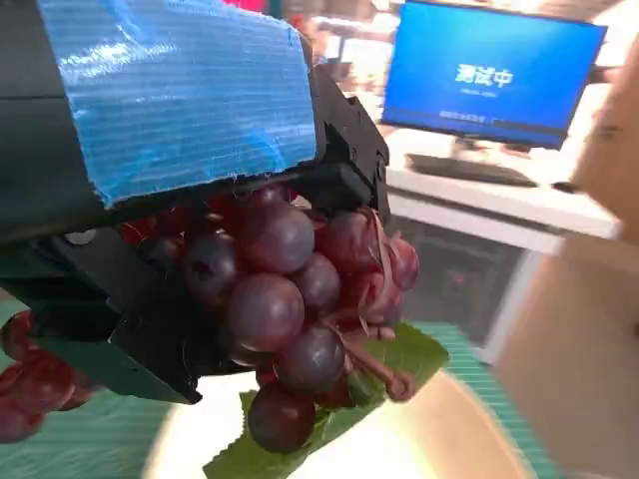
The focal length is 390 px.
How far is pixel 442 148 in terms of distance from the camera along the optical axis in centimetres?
143.8

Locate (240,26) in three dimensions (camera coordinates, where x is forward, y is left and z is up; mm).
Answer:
(63, 13, 35)

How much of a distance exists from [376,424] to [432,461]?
5.1 cm

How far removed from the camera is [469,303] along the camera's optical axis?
5.135 feet

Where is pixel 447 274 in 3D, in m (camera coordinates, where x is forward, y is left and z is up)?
(1.542, -0.511, -0.130)

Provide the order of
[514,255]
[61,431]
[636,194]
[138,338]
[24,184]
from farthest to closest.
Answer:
[636,194], [514,255], [61,431], [138,338], [24,184]

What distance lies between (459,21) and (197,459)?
1255 mm

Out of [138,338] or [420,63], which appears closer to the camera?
[138,338]

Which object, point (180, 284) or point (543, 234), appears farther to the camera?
point (543, 234)

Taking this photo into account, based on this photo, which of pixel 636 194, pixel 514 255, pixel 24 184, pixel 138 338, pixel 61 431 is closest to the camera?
pixel 24 184

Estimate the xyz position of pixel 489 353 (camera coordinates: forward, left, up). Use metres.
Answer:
(1.605, -0.707, -0.461)

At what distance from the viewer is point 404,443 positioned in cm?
31.5

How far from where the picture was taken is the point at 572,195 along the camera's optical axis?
1254mm

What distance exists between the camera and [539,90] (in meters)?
1.137

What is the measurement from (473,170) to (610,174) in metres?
2.608

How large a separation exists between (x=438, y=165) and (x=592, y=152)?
2.615 metres

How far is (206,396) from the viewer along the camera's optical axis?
27.5cm

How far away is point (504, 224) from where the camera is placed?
3.675ft

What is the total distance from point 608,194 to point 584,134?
0.527 metres

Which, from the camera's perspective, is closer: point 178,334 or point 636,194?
point 178,334

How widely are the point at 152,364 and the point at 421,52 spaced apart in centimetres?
127.8

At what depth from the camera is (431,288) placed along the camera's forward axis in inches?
61.98

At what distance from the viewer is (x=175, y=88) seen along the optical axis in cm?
5.5
